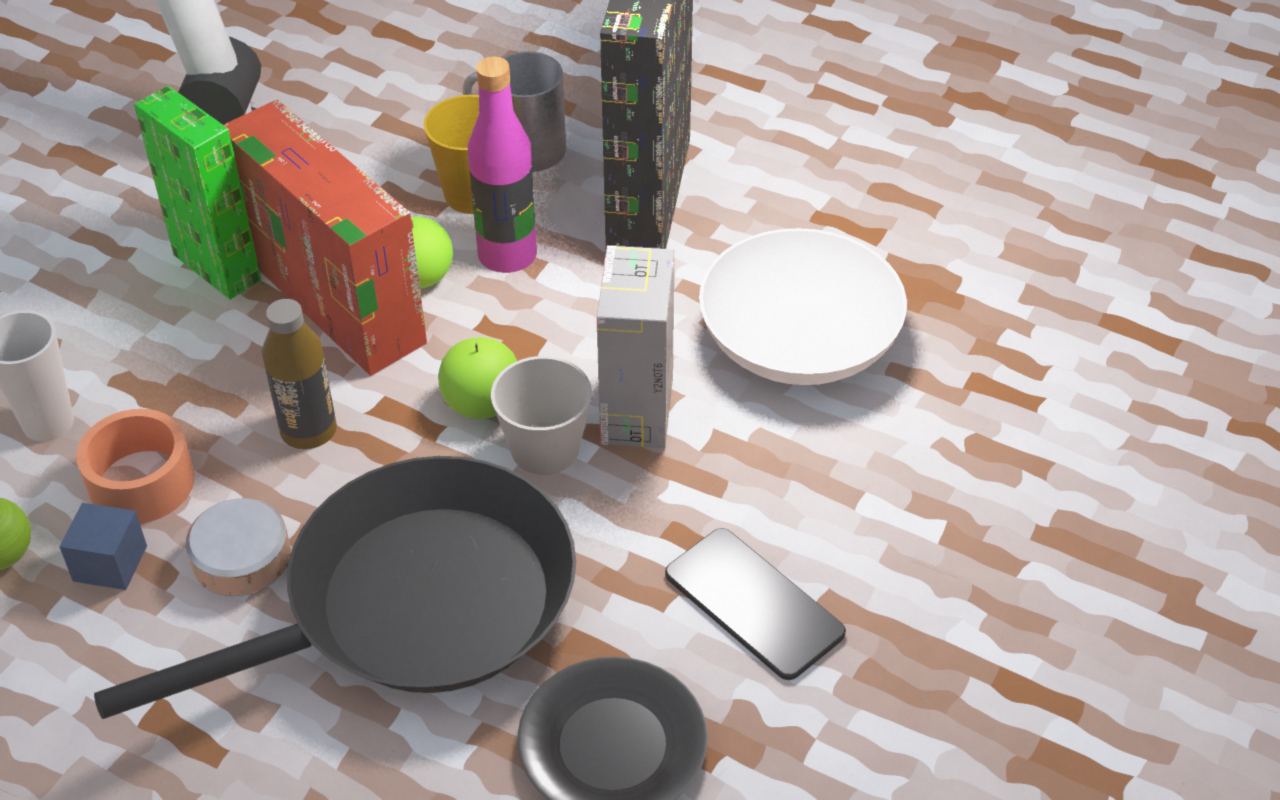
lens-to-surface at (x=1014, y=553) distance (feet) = 5
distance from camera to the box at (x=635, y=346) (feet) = 5
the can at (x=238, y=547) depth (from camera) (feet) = 5
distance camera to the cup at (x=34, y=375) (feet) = 5
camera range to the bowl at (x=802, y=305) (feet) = 6
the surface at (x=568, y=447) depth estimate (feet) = 5
